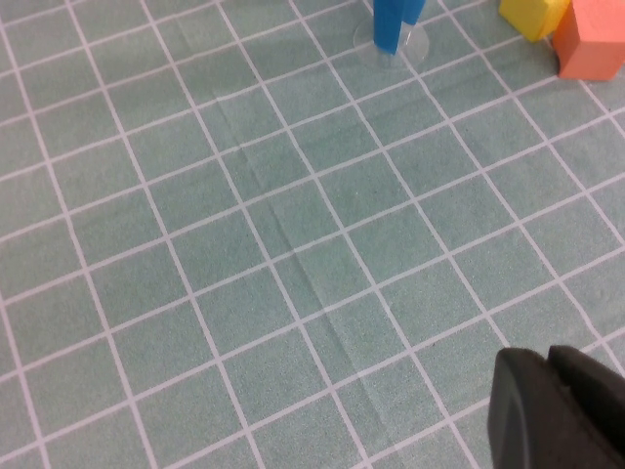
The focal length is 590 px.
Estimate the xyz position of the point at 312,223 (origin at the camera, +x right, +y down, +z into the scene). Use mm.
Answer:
(-2, -12, 383)

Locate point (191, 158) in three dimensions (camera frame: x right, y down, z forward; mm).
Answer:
(-84, -57, 406)

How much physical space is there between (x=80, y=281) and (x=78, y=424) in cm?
8.5

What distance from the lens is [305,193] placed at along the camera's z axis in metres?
0.393

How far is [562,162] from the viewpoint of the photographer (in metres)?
0.407

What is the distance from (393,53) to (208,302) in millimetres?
236

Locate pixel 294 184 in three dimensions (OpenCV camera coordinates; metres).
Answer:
(-0.014, -0.039, 0.397)

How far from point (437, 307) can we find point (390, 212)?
71 mm

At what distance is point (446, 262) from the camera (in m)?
0.370

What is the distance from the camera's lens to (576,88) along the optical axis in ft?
1.434

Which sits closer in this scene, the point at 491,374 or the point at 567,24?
the point at 491,374

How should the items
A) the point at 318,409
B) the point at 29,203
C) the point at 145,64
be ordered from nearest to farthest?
the point at 318,409, the point at 29,203, the point at 145,64

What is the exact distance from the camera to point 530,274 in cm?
36.7

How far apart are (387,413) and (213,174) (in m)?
0.191

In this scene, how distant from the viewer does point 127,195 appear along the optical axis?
39.1 centimetres

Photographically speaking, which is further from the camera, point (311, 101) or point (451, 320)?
point (311, 101)

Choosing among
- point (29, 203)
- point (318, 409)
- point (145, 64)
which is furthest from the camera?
point (145, 64)

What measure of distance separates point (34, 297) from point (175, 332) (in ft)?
0.290

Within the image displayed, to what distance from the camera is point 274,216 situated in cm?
38.5

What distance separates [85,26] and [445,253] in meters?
0.325

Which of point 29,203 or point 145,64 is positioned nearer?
point 29,203

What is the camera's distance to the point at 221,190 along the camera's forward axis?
39.5 centimetres

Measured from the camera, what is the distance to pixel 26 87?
1.424 ft
